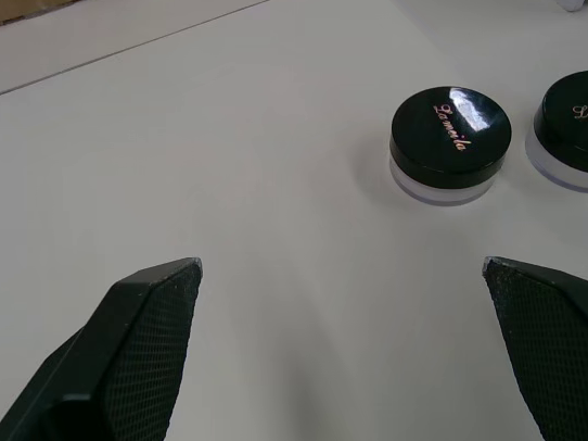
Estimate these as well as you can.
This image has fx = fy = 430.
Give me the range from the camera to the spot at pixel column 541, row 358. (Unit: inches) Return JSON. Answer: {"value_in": 3.0}
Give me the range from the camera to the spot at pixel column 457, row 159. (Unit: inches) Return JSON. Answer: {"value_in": 7.1}
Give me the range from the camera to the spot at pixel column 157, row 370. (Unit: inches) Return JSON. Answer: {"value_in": 2.9}
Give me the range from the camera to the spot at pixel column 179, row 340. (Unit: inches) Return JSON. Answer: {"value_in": 3.4}
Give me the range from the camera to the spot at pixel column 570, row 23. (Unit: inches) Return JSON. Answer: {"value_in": 9.9}
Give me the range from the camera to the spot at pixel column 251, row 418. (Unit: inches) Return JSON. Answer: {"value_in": 6.5}
